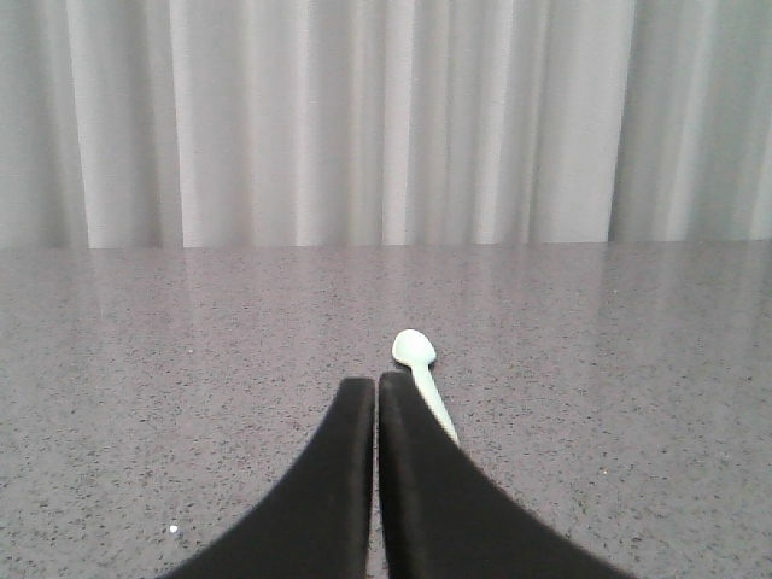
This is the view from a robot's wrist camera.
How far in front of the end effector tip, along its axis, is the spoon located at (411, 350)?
Looks like 28.8 centimetres.

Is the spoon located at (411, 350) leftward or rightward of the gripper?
Confirmed: right.

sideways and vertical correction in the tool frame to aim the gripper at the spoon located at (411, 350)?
The gripper should go 3.3 centimetres right and 15.2 centimetres down.

